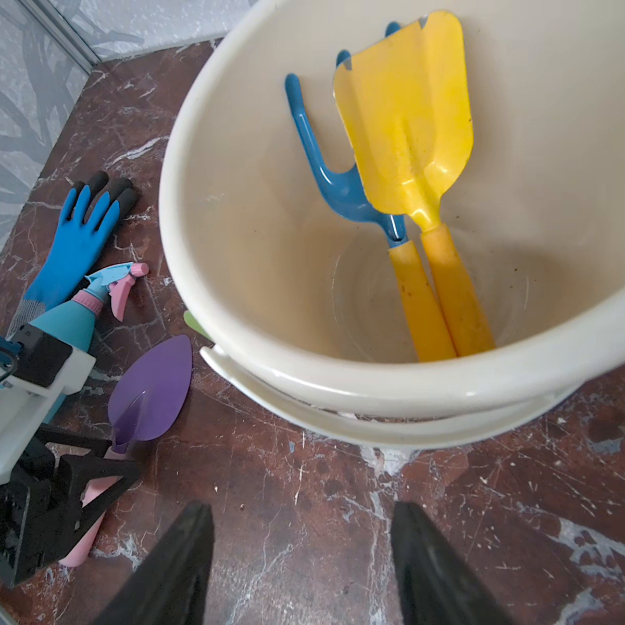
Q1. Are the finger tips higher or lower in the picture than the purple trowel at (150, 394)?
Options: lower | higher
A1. lower

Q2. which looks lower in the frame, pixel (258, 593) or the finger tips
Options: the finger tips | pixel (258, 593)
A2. pixel (258, 593)

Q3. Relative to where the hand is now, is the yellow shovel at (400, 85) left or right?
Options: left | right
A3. right

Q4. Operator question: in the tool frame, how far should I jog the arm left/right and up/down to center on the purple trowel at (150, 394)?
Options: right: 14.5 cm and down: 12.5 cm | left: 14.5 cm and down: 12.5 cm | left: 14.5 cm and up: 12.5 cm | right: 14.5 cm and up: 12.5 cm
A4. left: 14.5 cm and down: 12.5 cm

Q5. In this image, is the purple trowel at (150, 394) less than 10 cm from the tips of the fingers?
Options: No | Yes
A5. No

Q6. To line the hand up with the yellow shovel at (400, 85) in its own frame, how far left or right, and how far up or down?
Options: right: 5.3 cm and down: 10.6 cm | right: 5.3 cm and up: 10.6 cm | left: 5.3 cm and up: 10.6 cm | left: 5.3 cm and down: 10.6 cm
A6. right: 5.3 cm and up: 10.6 cm

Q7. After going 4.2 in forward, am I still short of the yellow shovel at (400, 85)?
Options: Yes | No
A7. Yes

